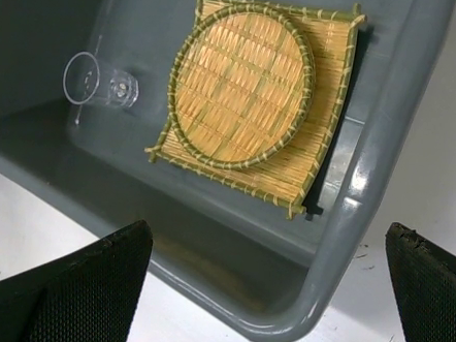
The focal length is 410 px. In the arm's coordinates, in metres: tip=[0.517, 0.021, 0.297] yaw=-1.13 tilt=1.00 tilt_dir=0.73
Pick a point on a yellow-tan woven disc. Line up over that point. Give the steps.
Yellow-tan woven disc: pixel (240, 83)
Where the gripper would land: (357, 219)
Error right in the picture ≈ -0.156 m
Error up in the picture ≈ 0.142 m
Picture right, in the arm's axes = (cos(yaw), sin(yaw)) = (cos(-1.13), sin(-1.13)) = (0.427, -0.904)
Picture up, in the arm's axes = (-sin(yaw), cos(yaw)) = (0.904, 0.427)
Move = error right × picture right + error up × picture up = -0.156 × (0.427, -0.904) + 0.142 × (0.904, 0.427) = (0.062, 0.202) m
New position = tip + move = (0.517, 0.021) + (0.062, 0.202) = (0.579, 0.223) m
Length of the move = √(0.062² + 0.202²) = 0.211 m
Lined up to begin with (within 0.02 m)? 0.211 ≥ 0.02, so no
